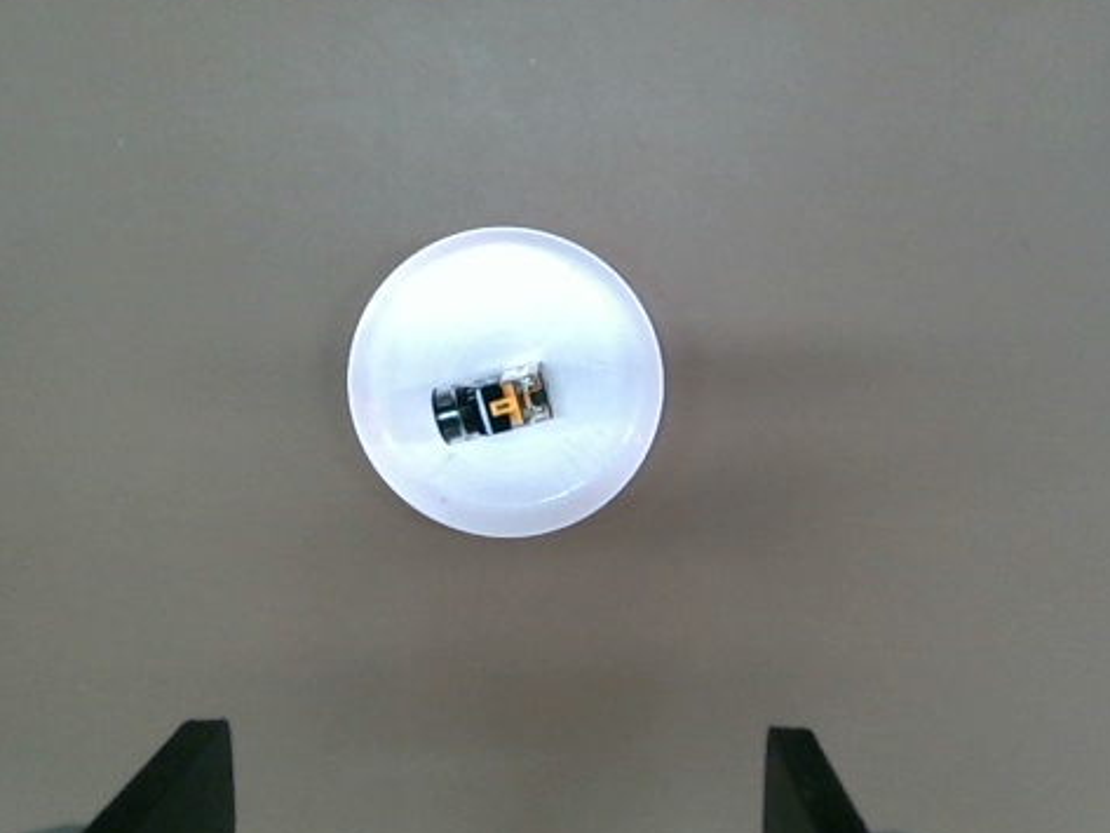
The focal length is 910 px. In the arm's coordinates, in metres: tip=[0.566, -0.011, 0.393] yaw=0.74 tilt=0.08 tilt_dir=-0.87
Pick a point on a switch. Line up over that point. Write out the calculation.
Switch: pixel (493, 409)
Going straight down, the gripper lands at: (543, 399)
Offset right in the image ≈ -0.027 m
Offset up in the image ≈ -0.003 m
Image right, in the arm's axes = (cos(yaw), sin(yaw)) = (cos(0.74), sin(0.74)) = (0.738, 0.674)
Image up, in the arm's axes = (-sin(yaw), cos(yaw)) = (-0.674, 0.738)
Move = offset right × image right + offset up × image up = -0.027 × (0.738, 0.674) + (-0.003) × (-0.674, 0.738) = (-0.018, -0.020) m
Goal = tip + move = (0.566, -0.011) + (-0.018, -0.020) = (0.548, -0.031) m
Distance to move = √((-0.018)² + (-0.020)²) = 0.027 m
Lined up already (within 0.02 m)? 0.027 ≥ 0.02, so no
